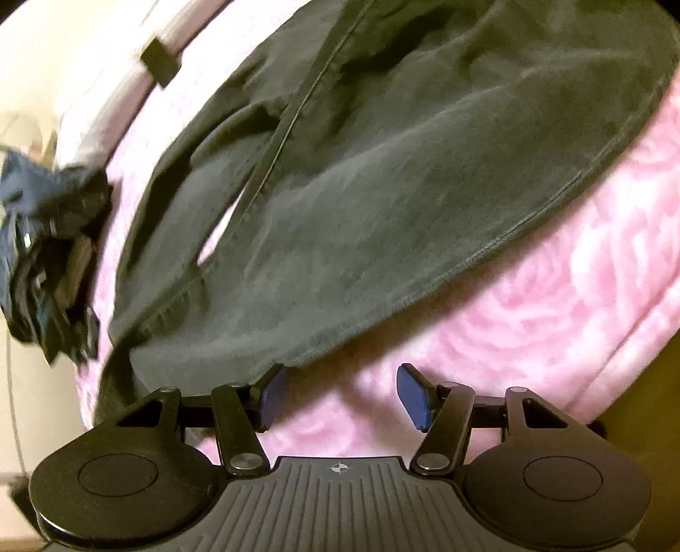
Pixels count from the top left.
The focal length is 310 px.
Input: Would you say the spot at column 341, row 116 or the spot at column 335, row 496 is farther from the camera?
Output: the spot at column 341, row 116
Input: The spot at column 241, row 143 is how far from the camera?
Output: 31.4 cm
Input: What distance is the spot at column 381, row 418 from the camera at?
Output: 18.8 cm
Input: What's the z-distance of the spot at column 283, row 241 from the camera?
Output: 24.4 cm
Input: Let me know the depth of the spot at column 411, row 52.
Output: 18.9 cm
